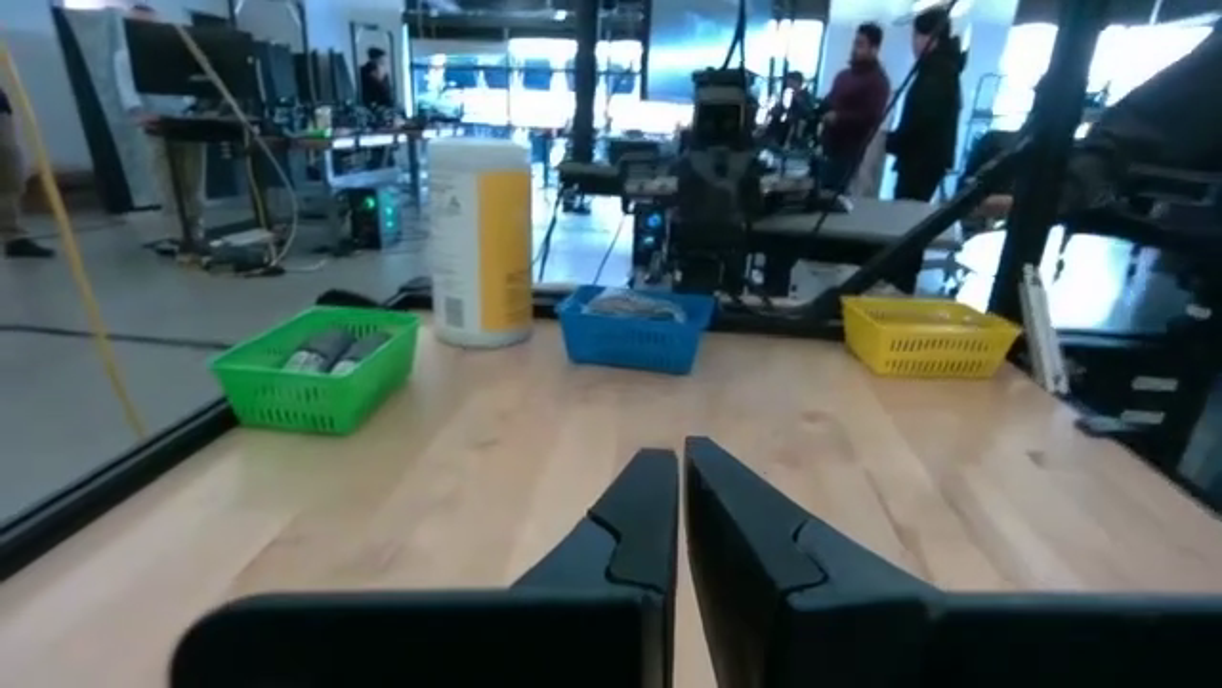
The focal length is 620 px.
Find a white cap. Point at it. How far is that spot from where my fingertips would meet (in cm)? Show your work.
Where the fingertips would meet: at (673, 459), depth ~ 11.0 cm
White cap: at (478, 155), depth ~ 58.0 cm
Ahead = object depth - fingertip depth = 58.0 - 11.0 = 47.0 cm
Right of the fingertips ~ -14.0 cm
Down from the fingertips ~ -20.3 cm
Total distance = sqrt(ahead**2 + right**2 + down**2) = sqrt(47.0**2 + (-14.0)**2 + (-20.3)**2) = 53.1 cm
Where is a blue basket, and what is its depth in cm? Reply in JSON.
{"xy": [636, 327], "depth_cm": 59.6}
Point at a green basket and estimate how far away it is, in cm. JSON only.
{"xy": [321, 352], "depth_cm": 52.9}
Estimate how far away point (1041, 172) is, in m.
0.638
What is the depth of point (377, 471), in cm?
42.9
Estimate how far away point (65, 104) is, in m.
3.473
